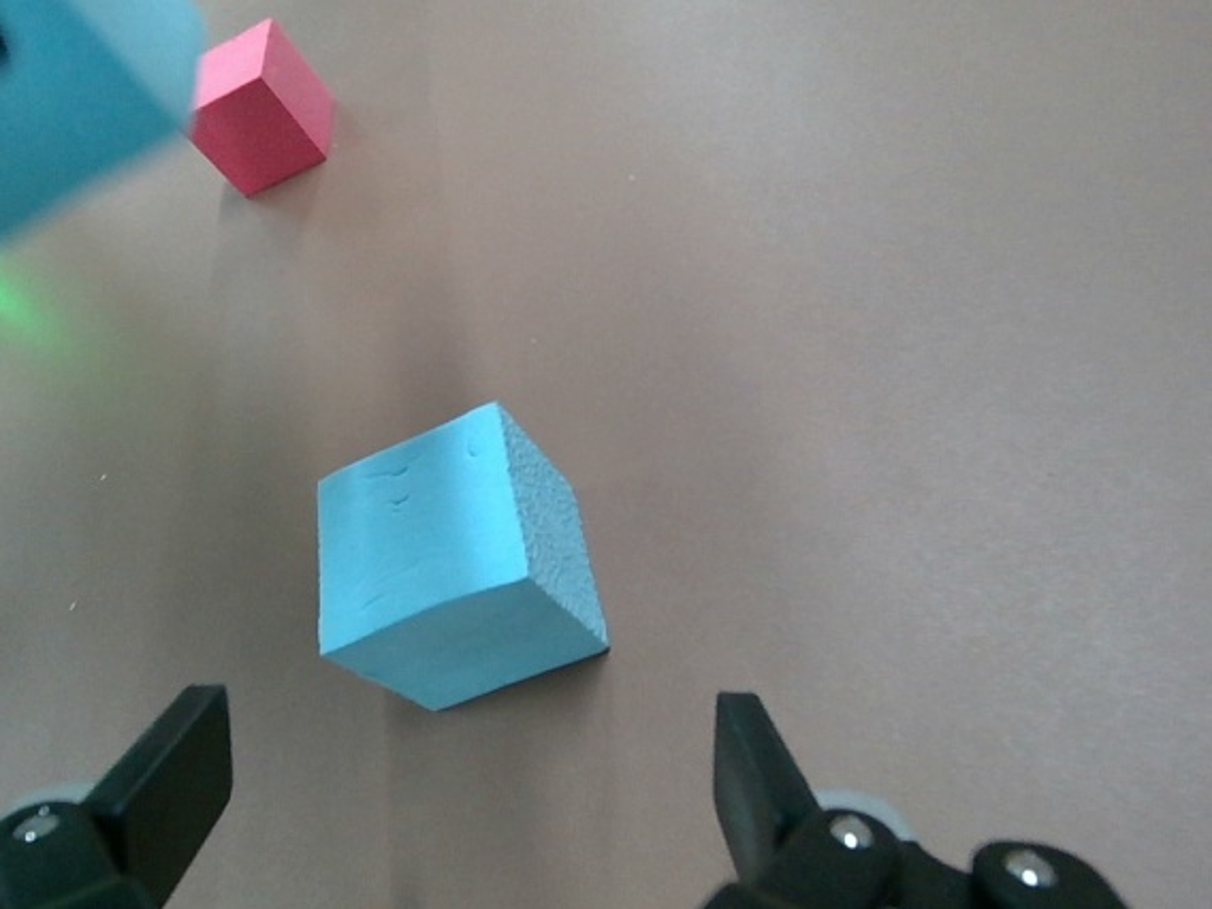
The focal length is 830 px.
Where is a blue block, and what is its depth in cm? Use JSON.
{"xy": [455, 566], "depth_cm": 21.4}
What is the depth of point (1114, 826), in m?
0.176
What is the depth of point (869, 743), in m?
0.203
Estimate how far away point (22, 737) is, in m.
0.327
